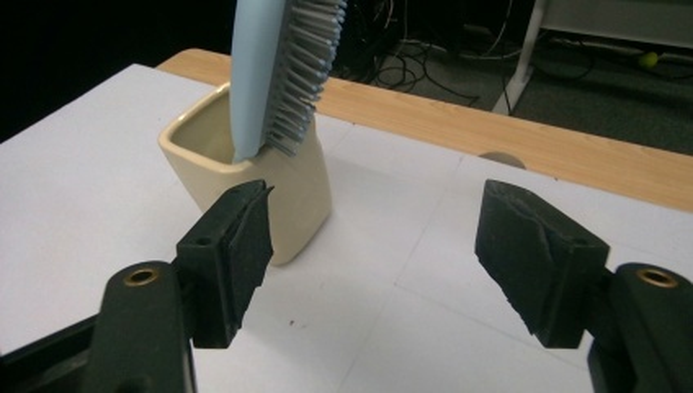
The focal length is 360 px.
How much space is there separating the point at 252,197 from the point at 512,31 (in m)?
1.786

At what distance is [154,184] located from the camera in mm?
355

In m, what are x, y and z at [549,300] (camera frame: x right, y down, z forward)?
(0.043, 0.022, 0.074)

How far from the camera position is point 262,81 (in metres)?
0.158

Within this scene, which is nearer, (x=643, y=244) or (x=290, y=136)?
(x=290, y=136)

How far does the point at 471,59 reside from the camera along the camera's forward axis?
1.706m

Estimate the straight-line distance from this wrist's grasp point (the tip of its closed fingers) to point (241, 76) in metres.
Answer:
0.095

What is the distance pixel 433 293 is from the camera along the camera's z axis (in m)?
0.245

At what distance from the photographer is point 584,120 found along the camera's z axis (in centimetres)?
135.4

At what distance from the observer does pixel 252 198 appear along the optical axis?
0.090 metres

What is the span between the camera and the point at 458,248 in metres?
0.267

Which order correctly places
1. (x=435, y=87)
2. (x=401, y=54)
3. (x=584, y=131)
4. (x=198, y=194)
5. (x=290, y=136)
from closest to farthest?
(x=290, y=136), (x=198, y=194), (x=584, y=131), (x=435, y=87), (x=401, y=54)

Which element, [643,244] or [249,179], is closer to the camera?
[249,179]

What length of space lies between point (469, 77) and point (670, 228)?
58.84 inches

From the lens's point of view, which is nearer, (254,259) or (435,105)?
(254,259)

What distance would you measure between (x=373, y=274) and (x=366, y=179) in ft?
0.319

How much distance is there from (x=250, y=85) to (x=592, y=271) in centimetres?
14.3

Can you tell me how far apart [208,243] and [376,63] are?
1825mm

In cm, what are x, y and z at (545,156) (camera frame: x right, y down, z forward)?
(19.5, -3.9, 34.7)

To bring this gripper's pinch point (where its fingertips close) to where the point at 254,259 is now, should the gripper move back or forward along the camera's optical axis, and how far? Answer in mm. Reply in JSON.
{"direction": "back", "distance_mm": 24}

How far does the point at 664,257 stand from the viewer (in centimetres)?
24.3

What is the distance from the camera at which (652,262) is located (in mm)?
242

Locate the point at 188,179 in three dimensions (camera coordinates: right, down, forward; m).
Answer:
(-0.100, -0.011, 0.226)

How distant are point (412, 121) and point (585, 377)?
28.3cm

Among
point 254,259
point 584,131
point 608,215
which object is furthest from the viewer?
point 584,131

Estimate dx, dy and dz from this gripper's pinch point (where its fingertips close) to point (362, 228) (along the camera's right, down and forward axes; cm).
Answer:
(0.4, 2.0, 17.7)

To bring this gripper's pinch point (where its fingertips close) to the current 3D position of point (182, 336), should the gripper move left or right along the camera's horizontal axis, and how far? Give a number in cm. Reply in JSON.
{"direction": "left", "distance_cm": 3.3}
